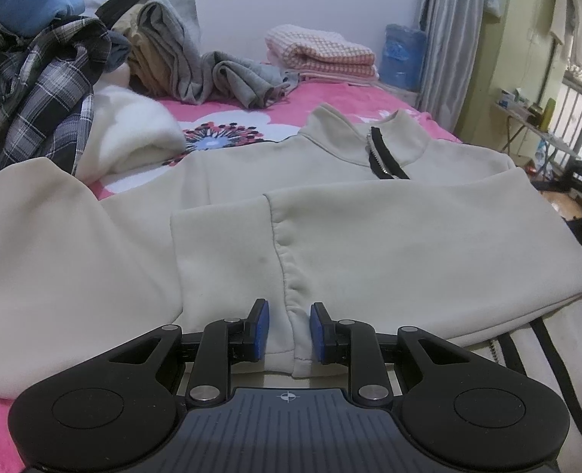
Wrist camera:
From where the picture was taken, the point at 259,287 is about 164 mm away.
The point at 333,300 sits 163 mm from the camera.
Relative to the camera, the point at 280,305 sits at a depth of 155 mm.
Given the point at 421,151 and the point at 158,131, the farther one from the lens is the point at 421,151.
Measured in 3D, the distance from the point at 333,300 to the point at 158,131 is 243 mm.
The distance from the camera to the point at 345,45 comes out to 568 mm.
